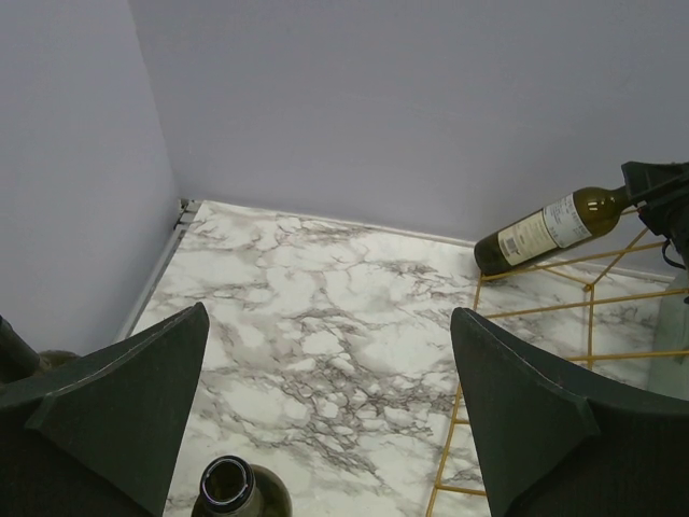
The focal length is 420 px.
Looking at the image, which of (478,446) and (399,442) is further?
(399,442)

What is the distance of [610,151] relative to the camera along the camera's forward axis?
62.6 centimetres

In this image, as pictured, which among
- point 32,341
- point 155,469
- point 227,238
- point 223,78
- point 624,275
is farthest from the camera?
point 624,275

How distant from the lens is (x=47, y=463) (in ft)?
0.230

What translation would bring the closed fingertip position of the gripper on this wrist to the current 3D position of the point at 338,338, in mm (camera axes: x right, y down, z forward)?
(-7, 91, 472)

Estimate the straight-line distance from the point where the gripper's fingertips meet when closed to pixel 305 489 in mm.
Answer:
419

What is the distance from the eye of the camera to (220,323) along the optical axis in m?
0.615

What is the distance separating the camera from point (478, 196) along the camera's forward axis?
0.716 metres

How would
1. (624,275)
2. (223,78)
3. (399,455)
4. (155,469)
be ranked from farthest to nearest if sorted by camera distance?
(624,275)
(223,78)
(399,455)
(155,469)

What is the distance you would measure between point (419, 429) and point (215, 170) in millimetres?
532

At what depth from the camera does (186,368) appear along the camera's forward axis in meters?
0.130

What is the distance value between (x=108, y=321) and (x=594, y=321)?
2.486 ft

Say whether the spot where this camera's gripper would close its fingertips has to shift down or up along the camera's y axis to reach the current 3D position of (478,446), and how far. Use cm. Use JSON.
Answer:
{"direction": "down", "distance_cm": 3.4}

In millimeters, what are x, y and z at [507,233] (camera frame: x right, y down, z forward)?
(257, -49, 678)

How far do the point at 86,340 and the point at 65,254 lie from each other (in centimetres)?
12.9

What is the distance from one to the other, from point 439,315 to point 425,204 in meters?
0.199

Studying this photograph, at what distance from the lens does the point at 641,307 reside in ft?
2.384

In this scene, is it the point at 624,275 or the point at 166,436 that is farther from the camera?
the point at 624,275

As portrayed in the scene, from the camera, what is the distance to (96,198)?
0.534 metres

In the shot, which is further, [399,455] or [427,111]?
[427,111]

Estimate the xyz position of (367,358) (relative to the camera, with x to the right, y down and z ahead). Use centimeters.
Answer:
(2.8, 13.5, 60.6)

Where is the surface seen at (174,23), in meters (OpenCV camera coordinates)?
(-0.231, -0.321, 0.556)

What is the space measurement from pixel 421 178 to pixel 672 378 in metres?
0.451

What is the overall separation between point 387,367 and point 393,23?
1.500 feet

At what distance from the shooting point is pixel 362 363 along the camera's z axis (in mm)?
599

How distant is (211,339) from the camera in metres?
0.596

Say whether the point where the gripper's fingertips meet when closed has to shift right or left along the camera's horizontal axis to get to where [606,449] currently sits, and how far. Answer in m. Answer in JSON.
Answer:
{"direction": "right", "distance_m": 0.045}
